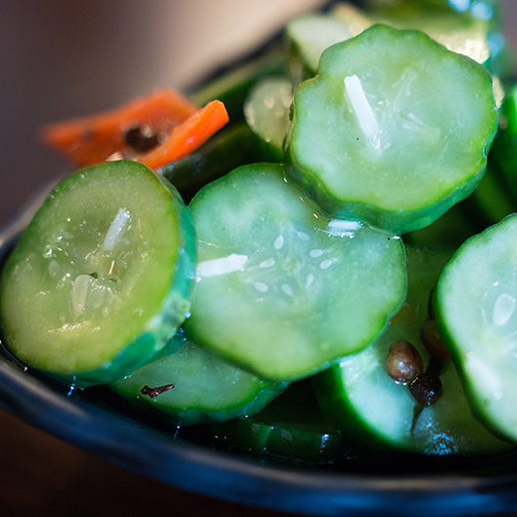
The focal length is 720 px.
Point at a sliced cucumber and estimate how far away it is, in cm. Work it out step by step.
Location: (99, 275)
Edges: (45, 371), (155, 175)
Apparent size = √((155 - 45)² + (371 - 175)²) = 225 px
Real size ≈ 2.7 cm
Depth = focal length · real size / apparent size = 720 · 2.7 / 225 = 8.6 cm
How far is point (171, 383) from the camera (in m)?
0.090
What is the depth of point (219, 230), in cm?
8.8
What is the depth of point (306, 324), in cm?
8.5
